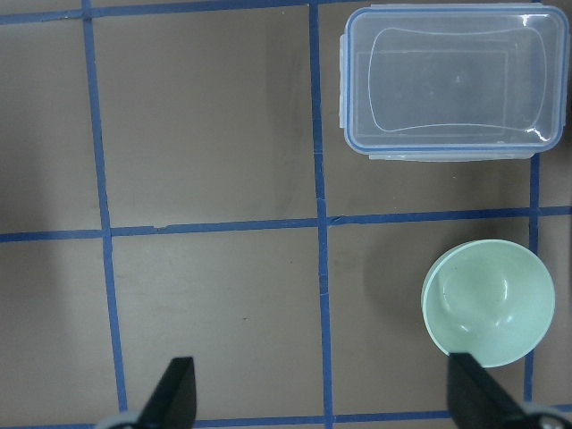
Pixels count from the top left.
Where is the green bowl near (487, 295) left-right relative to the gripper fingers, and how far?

Right by 0.213 metres

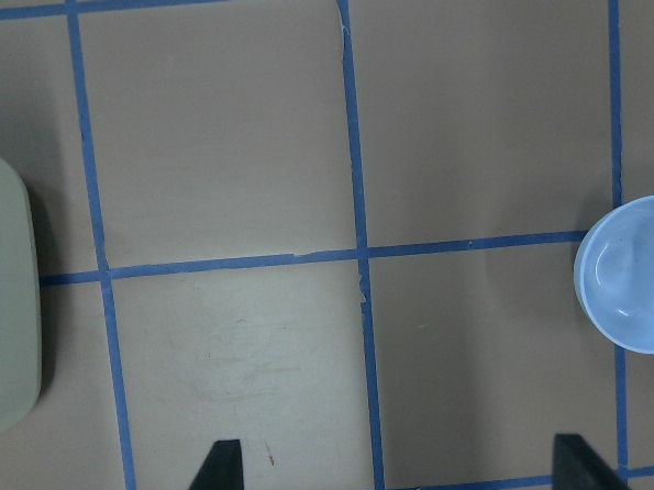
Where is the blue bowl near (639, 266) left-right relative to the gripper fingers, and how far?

Right by 0.253 metres

